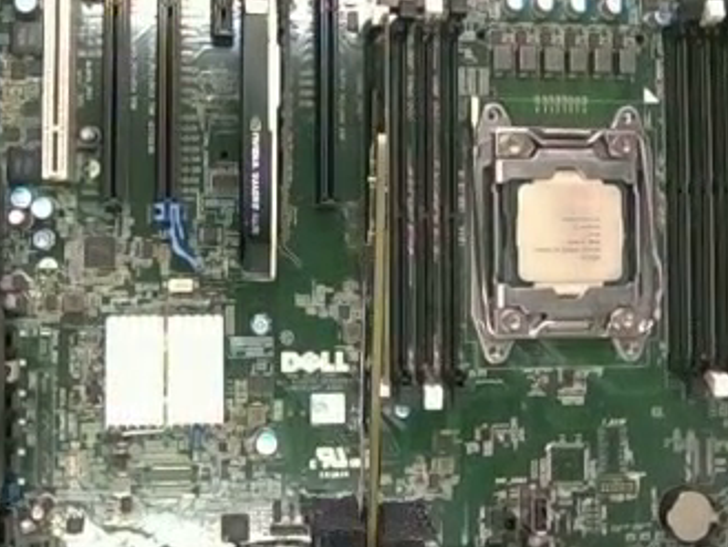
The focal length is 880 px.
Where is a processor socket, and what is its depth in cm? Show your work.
Pixel: (574, 229)
Edge pixels: (566, 129), (566, 337)
Apparent span = 337 − 129 = 208 px
Actual span ≈ 8.3 cm
Distance = focal length × actual span / apparent span = 880 × 8.3 / 208 = 35.1 cm
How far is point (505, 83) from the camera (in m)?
0.355
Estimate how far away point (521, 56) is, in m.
0.350
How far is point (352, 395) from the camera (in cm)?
34.4
